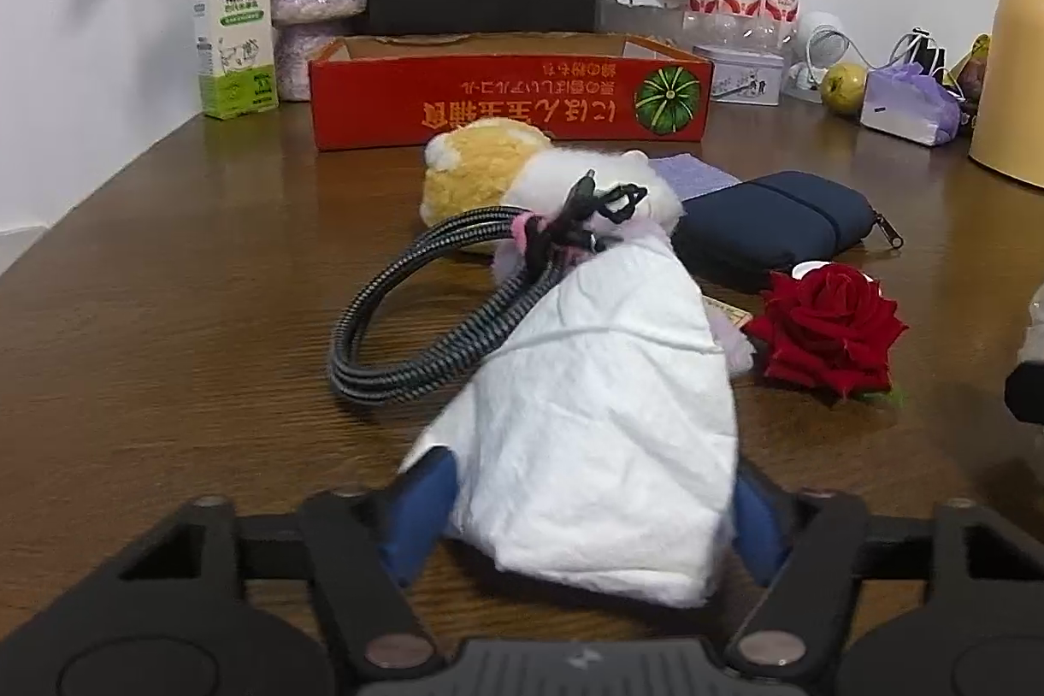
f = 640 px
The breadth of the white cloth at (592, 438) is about 6 cm.
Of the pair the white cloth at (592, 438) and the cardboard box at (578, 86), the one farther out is the cardboard box.
